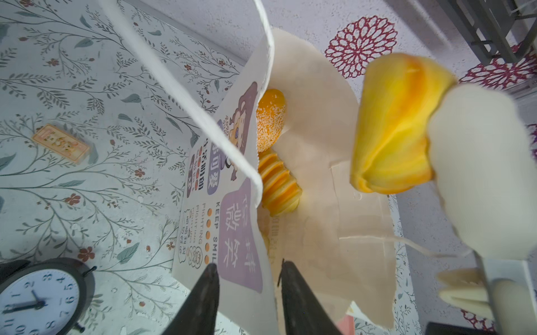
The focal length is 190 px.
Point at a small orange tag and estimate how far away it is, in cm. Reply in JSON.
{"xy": [61, 143], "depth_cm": 27.3}
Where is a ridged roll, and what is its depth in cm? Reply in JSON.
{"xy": [278, 185], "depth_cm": 26.1}
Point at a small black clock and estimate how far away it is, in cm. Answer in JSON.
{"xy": [34, 295], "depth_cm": 21.3}
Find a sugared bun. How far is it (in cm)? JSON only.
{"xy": [270, 122], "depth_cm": 21.8}
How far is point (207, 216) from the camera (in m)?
0.21
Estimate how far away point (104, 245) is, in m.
0.28
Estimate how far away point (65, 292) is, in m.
0.23
